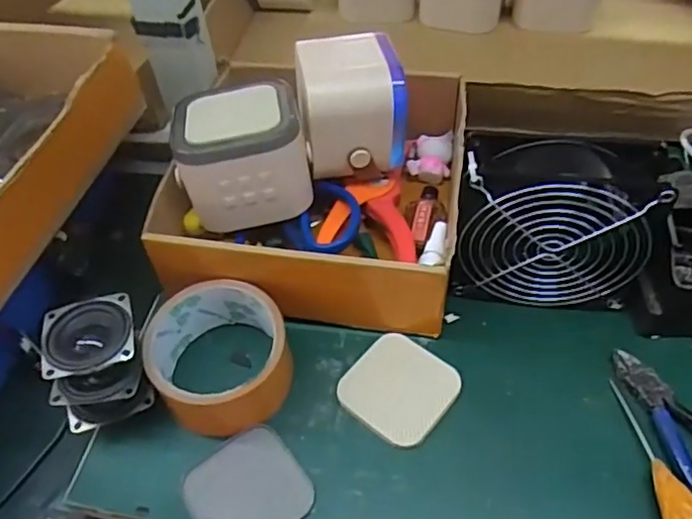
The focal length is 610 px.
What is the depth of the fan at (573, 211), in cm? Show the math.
Endpoints: (466, 187), (675, 188)
Real size ~ 13.9 cm
Size in pixels = sqrt((675 - 466)**2 + (188 - 187)**2) = 209 px
Depth = focal length * real size / size in pixels = 610 * 13.9 / 209 = 40.6 cm
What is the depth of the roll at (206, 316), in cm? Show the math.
Endpoints: (217, 279), (217, 437)
Real size ~ 10.2 cm
Size in pixels = 437 - 279 = 158 px
Depth = focal length * real size / size in pixels = 610 * 10.2 / 158 = 39.4 cm
